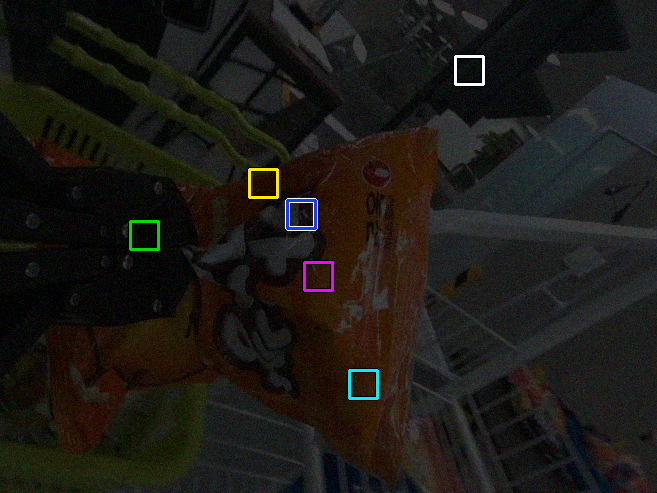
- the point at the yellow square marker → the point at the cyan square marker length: 10.7 cm.
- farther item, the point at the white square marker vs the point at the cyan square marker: The point at the white square marker.
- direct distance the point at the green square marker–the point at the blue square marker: 6.1 cm.
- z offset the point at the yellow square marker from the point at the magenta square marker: 4.3 cm.
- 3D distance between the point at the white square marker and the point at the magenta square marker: 172.5 cm.
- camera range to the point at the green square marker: 15.5 cm.
